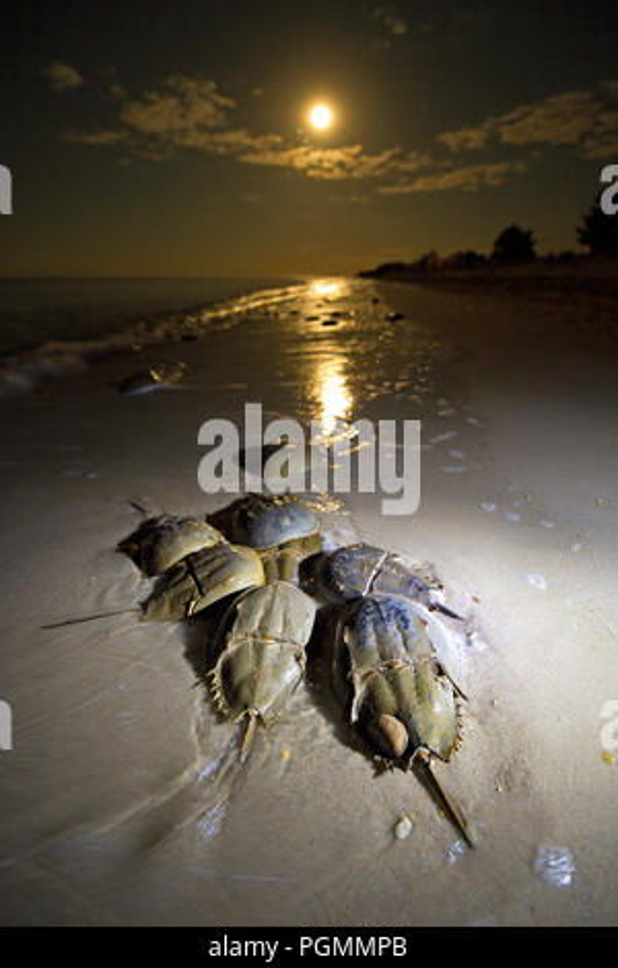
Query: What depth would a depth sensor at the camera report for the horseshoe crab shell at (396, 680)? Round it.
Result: 0.72 m
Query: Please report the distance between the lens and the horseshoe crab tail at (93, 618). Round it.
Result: 0.99 m
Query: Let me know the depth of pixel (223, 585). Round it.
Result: 0.91 m
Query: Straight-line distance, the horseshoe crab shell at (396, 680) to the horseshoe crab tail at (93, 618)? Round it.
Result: 0.57 m
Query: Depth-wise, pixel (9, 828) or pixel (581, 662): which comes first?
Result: pixel (9, 828)
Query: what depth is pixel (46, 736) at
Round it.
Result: 0.79 m
